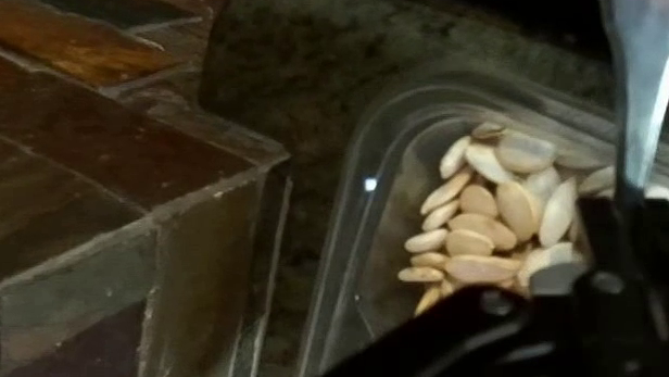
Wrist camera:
(1) For this image, is the camera closer to the metal spoon at [656, 0] or not, when compared with pixel [25, 289]? True or false?
Solution: true
(2) From the camera, how far is pixel [319, 188]?
Solution: 28.0 centimeters
(3) Need the farther of pixel [602, 259] and pixel [479, 52] from the camera.
Solution: pixel [479, 52]
(4) For this image, determine the depth of pixel [14, 146].
Solution: 24.9 centimeters
(5) Pixel [642, 123] is how far from the camera?
Solution: 15.2 centimeters
